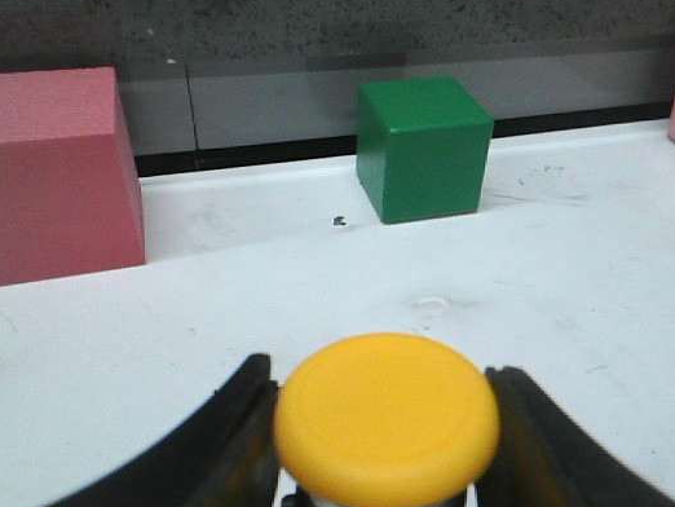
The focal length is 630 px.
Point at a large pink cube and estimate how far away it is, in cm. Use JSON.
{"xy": [58, 188], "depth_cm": 22.7}
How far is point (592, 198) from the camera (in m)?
0.32
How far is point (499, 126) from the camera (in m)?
0.37
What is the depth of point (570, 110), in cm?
38.3
